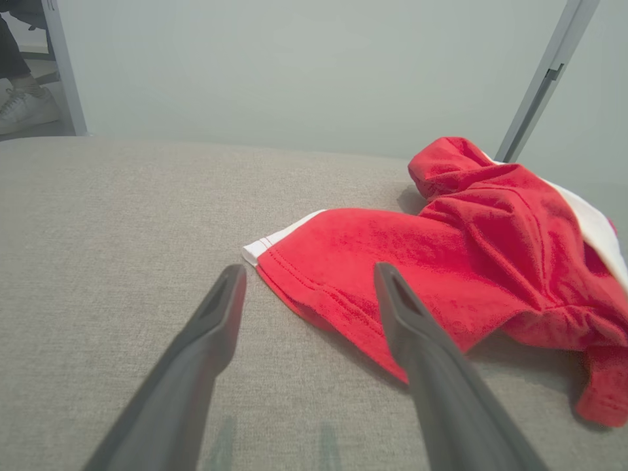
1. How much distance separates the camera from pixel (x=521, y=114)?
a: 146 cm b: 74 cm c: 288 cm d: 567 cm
b
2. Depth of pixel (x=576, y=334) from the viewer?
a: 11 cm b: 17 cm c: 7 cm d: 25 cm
b
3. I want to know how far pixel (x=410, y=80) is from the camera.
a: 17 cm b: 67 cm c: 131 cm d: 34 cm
b
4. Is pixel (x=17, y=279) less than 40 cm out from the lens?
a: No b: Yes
b
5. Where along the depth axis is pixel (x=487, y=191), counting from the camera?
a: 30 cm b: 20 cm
b
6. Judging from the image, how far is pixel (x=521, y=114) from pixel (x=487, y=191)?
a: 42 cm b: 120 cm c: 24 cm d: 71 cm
d
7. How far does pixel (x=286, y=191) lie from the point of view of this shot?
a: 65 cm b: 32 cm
b
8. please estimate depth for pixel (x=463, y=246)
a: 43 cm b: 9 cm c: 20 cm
c
